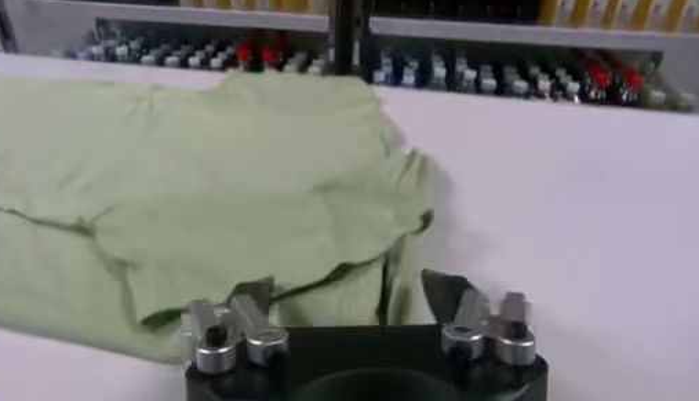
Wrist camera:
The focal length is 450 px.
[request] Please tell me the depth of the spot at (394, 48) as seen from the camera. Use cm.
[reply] 140
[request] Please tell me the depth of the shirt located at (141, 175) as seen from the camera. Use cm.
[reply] 36
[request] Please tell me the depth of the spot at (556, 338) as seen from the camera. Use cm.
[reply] 25
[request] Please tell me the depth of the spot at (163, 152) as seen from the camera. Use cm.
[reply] 39
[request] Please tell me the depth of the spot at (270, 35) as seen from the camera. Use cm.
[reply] 140
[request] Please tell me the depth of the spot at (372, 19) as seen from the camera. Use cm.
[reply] 114
